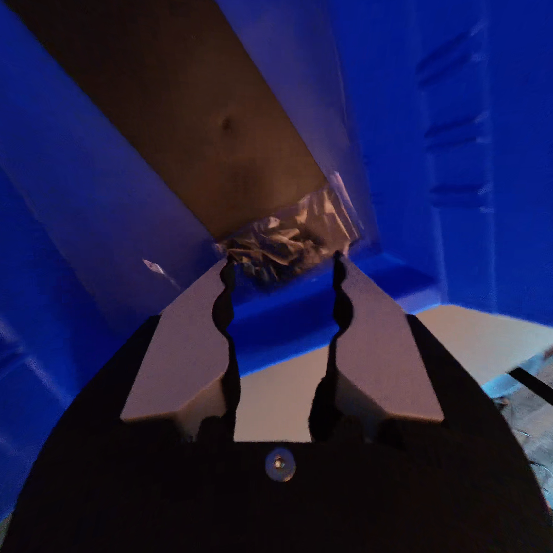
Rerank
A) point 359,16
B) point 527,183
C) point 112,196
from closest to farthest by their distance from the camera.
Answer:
1. point 527,183
2. point 359,16
3. point 112,196

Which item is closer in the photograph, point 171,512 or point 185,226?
point 171,512

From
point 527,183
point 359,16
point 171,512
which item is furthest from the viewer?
point 359,16

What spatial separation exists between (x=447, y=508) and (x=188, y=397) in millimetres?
56

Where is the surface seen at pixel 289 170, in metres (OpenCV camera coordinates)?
(0.007, -0.060, 0.151)

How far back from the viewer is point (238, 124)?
14.2 centimetres

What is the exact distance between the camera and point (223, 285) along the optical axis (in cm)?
10.6

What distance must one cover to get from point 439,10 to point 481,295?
10.4 cm

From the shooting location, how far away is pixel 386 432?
6.2 cm

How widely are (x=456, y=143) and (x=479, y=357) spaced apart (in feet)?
0.65

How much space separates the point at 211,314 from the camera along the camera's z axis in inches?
3.60

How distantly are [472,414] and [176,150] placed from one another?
0.16m

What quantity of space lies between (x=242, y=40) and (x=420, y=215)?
123mm

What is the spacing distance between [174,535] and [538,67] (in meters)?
0.13

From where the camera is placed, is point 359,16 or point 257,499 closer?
point 257,499

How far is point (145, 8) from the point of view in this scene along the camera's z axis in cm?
12.4

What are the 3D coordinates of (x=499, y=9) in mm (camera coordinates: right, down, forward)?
(61, -73, 72)

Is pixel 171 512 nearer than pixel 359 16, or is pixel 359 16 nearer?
pixel 171 512

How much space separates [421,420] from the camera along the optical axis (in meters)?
0.06

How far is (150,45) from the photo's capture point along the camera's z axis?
0.13 meters

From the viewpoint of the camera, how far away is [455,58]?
86mm

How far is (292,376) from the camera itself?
0.20m

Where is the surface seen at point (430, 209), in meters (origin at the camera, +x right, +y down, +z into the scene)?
(0.071, -0.031, 0.121)
